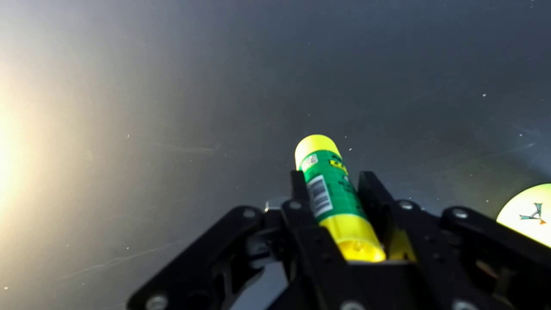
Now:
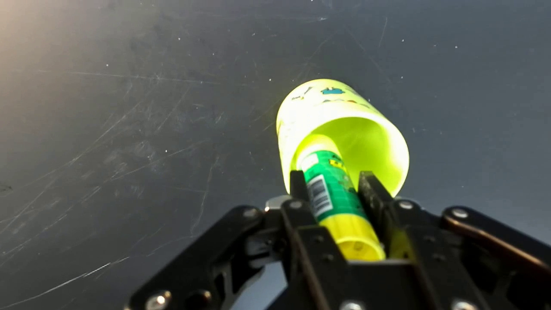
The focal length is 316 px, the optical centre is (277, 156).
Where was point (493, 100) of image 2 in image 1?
out of view
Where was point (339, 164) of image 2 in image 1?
moved
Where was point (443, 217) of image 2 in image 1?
on the gripper
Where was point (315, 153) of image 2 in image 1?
moved
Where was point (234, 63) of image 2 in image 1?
[455, 199]
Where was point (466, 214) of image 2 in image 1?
on the gripper
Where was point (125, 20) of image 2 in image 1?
hidden
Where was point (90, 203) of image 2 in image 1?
out of view
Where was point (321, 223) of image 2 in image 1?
moved
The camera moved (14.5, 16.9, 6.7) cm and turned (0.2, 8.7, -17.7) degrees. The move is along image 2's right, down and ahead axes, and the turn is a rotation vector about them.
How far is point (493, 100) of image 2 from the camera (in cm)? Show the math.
Match in image 1: out of view, so can't triangulate
Estimated depth ≈ 30.3 cm
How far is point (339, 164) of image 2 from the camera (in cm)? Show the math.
Match in image 1: it moved, so can't triangulate
Estimated depth ≈ 18.0 cm
